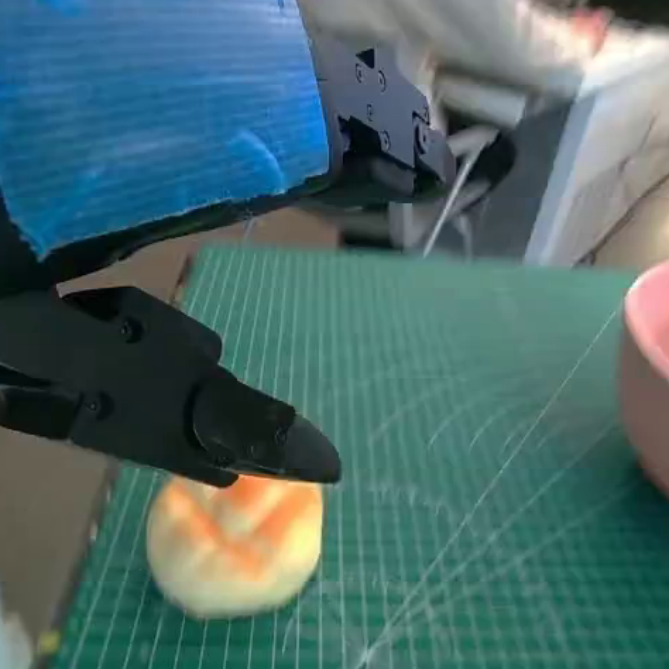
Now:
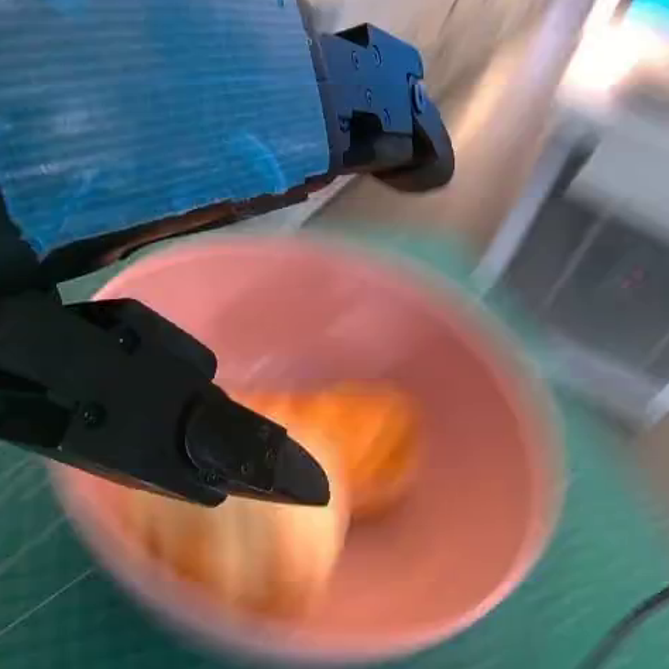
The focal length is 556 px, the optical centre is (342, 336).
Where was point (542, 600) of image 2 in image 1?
out of view
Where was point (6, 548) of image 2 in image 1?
[538, 472]
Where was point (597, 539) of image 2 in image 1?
out of view
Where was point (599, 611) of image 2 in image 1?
out of view
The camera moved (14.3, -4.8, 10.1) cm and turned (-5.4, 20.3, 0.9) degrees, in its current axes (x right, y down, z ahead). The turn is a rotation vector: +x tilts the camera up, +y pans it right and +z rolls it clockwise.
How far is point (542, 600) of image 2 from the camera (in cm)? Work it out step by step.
Match in image 1: out of view, so can't triangulate
Estimated depth ≈ 30.1 cm
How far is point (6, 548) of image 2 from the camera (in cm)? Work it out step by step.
Match in image 1: (538, 472)
Lens distortion: small
Corrected for the turn = (538, 472) rotated by (5.4, -20.3, -0.9) degrees = (333, 410)
Parallax in x = 333 − 6 = 327 px
Pixels from centre = 333 − 342 = -9 px
Depth = (focal length × move right − pixels from centre × move ahead) / parallax = (556 × 14.3 − (-9) × 10.1) / 327 = (7950.8 − (-90.9)) / 327 = 8041.7 / 327 = 24.6 cm
